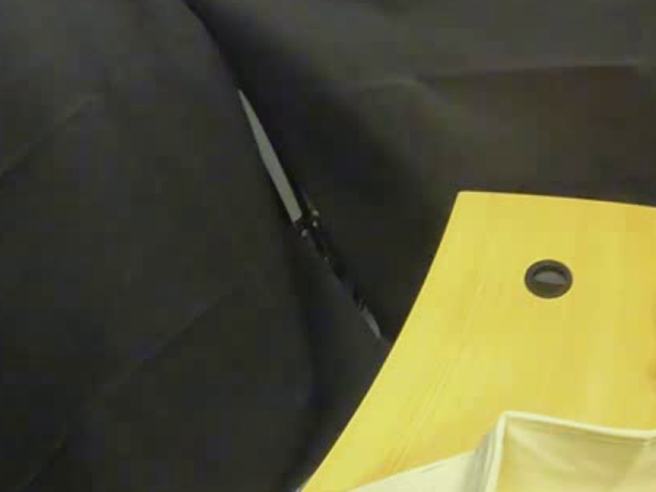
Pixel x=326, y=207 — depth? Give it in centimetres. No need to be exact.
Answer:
101
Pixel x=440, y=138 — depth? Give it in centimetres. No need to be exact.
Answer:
75
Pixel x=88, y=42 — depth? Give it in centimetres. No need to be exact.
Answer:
61
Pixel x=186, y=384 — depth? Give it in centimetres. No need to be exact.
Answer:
77
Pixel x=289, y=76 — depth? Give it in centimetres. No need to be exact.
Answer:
80
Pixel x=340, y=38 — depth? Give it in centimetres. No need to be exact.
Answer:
71
